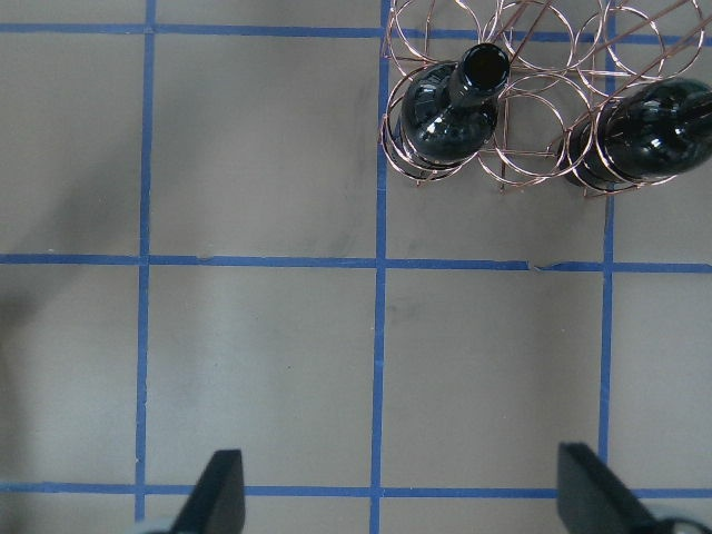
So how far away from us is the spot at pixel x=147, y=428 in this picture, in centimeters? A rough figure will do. 53
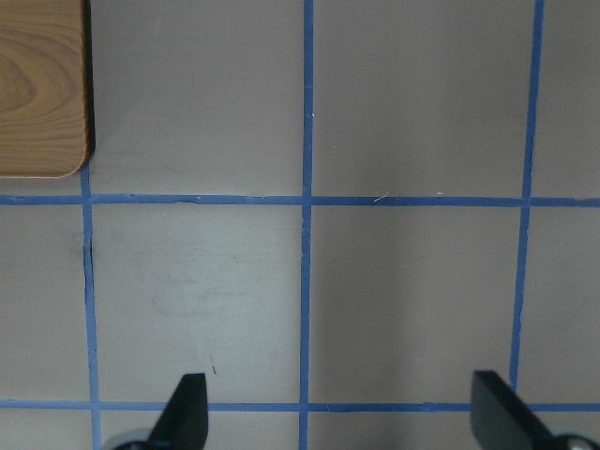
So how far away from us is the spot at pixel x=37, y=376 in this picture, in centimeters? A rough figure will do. 50
